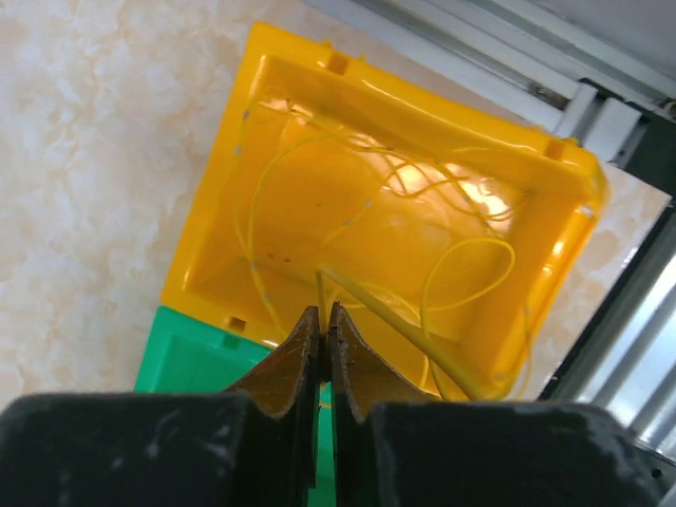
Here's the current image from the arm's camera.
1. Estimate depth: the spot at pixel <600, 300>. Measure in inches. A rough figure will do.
10
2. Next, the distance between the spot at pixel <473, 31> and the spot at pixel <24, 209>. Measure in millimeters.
291
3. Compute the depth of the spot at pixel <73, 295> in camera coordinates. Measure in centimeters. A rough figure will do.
26
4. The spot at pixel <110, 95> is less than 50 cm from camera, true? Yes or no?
Yes
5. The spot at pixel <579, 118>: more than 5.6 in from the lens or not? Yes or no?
Yes
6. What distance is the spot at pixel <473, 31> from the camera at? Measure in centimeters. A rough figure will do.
24
